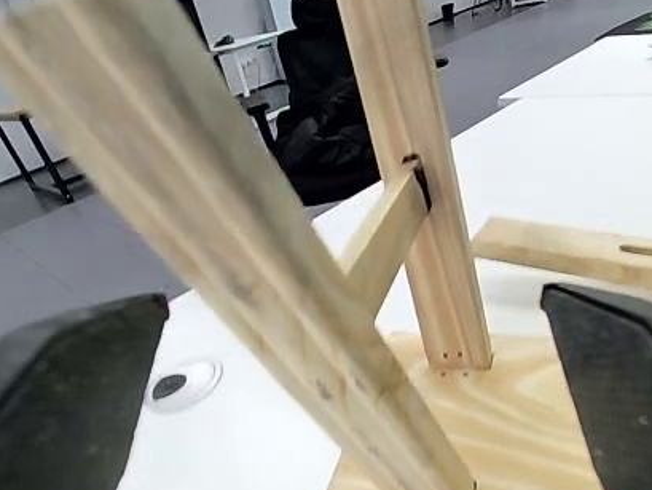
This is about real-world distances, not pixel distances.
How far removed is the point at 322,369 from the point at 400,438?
0.046 metres

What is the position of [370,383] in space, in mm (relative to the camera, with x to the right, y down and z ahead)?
(14, 43, 145)

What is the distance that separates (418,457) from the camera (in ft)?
0.562

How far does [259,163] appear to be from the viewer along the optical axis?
0.111 meters

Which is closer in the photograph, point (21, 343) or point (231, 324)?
point (21, 343)

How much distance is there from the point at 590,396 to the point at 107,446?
8.1 centimetres

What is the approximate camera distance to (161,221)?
0.113m

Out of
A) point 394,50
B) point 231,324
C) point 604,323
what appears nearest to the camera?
point 604,323

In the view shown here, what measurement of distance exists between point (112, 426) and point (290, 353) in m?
0.068

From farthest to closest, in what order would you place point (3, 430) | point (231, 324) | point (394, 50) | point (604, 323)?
point (394, 50), point (231, 324), point (604, 323), point (3, 430)

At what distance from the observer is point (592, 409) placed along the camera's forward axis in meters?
0.082

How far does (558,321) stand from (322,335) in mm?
62

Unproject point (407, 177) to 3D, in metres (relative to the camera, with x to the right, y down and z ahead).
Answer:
(0.036, -0.029, 0.213)

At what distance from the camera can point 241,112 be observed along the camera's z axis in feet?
0.356

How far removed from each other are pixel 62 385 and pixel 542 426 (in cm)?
22.5

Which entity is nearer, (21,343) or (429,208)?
(21,343)

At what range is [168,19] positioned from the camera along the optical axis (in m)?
0.095

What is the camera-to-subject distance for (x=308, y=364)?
0.465 ft

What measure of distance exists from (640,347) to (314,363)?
0.090 metres

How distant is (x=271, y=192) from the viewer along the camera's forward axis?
4.46 inches

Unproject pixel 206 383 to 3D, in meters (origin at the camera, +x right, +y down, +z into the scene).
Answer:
(-0.090, 0.105, 0.355)

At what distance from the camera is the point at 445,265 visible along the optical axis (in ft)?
0.796
